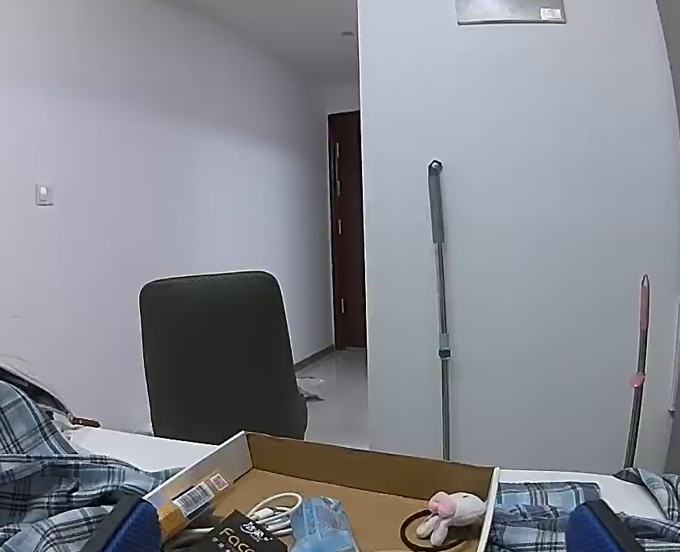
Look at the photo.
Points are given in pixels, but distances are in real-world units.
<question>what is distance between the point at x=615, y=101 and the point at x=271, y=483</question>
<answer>1.33 m</answer>
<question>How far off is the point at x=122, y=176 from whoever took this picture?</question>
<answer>2.14 m</answer>
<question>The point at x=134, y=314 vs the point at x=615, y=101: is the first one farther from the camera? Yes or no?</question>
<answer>Yes</answer>
